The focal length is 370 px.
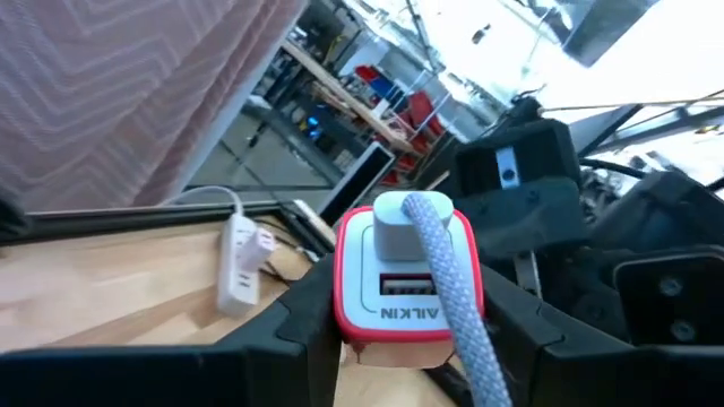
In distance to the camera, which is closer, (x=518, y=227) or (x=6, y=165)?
(x=518, y=227)

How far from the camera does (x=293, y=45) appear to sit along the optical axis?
274.2 cm

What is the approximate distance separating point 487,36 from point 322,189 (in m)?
2.598

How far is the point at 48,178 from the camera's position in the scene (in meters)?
1.005

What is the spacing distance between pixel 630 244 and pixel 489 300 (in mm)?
193

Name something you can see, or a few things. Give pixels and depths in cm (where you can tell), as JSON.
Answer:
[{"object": "white USB plug", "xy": [398, 226], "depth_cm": 7.7}, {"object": "grey braided cable", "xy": [454, 305]}]

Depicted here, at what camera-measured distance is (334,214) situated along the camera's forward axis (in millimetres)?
2321

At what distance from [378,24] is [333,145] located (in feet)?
6.346

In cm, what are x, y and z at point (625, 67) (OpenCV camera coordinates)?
(232.0, -124.9, 323.6)

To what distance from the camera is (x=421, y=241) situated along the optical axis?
2.98 inches

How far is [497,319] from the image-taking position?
73 mm

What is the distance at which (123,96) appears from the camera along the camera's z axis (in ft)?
3.332

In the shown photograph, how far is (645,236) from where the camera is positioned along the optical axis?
0.215 metres

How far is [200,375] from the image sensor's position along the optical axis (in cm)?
3.5

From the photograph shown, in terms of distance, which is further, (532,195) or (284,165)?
(284,165)

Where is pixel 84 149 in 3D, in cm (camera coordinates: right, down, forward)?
(-79.6, -16.2, 102.6)

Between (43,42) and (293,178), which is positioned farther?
(293,178)

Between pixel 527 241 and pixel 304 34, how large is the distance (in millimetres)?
4273
